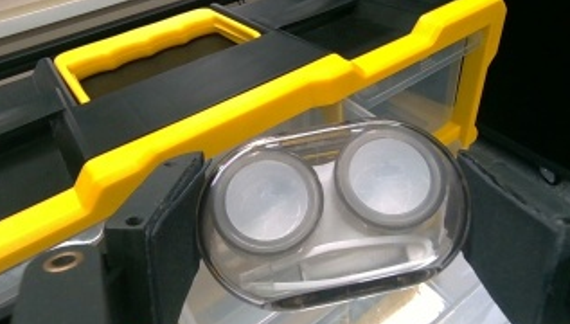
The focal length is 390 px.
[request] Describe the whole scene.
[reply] Two dark gripper fingers are on either side of a clear oval case that has two round, pale caps inside. Behind it is a black and yellow box with a handle and clear panels.
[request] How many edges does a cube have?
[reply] A cube has twelve edges.
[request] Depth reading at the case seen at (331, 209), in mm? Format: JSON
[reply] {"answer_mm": 79}
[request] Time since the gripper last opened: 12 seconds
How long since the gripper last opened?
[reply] The gripper last opened 12 seconds ago.
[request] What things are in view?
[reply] There is a clear oval case with two round caps inside, a black and yellow box with clear panels, and two dark gripper fingers.
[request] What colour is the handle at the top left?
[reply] The handle is yellow.
